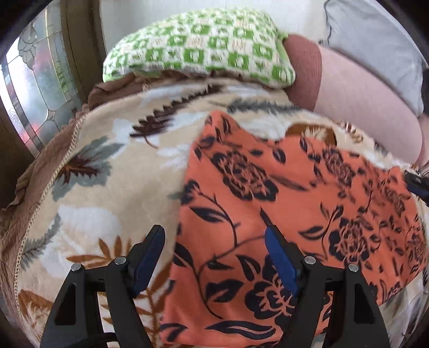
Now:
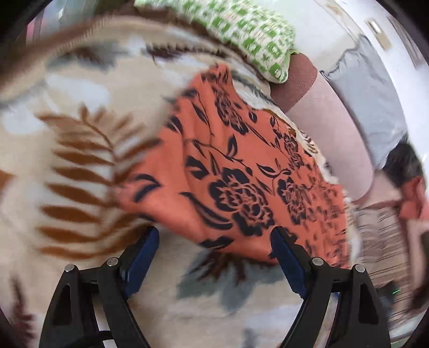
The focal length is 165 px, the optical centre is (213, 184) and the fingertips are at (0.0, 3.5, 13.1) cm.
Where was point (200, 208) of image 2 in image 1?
[239, 328]
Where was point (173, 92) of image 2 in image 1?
[178, 181]
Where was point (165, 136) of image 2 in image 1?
[175, 275]
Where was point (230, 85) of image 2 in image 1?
[237, 130]
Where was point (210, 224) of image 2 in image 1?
[251, 338]
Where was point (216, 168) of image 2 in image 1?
[253, 268]
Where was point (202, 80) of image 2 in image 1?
[198, 157]
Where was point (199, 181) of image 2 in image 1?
[230, 302]
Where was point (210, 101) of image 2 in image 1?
[217, 182]
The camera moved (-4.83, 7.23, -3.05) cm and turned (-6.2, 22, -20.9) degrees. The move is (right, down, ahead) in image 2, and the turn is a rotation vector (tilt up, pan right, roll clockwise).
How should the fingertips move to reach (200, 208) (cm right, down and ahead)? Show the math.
Match in image 1: (239, 328)
Lens distortion: too large to triangulate
Estimated depth ≈ 12.2 cm
Right of the camera = (x − centre x) × depth ÷ focal length = (200 − 213) × 12.2 ÷ 165 = -1.0 cm
Down from the camera = (y − centre y) × depth ÷ focal length = (208 − 184) × 12.2 ÷ 165 = 1.8 cm
Offset = (right, down, depth) − fingertips = (-1.0, 1.8, 12.2) − (0.0, 3.5, 13.1) = (-1.0, -1.7, -0.9) cm
If I closed now, would that point be between the fingertips? no
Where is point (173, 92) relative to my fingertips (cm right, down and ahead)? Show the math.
Match in image 1: (178, 181)
Lens distortion: too large to triangulate
Estimated depth ≈ 19.6 cm
Right of the camera ≈ -5.5 cm
Down from the camera ≈ -12.6 cm
Offset = (right, down, depth) − fingertips = (-5.5, -12.6, 19.6) − (0.0, 3.5, 13.1) = (-5.5, -16.1, 6.5) cm
If I closed now, would that point be between the fingertips? no
